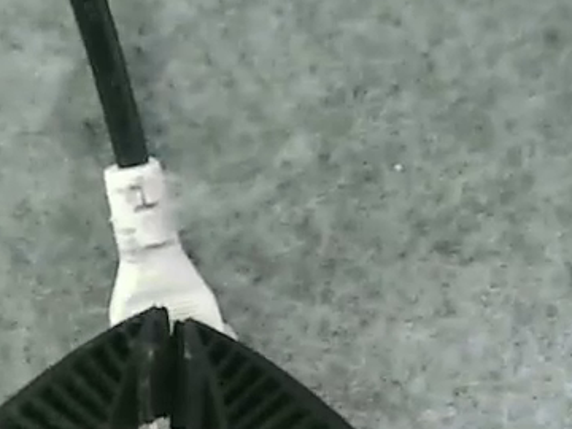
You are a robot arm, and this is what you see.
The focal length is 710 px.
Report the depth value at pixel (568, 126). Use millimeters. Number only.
131
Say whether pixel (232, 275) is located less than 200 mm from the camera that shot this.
yes
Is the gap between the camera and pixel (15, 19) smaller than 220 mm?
yes
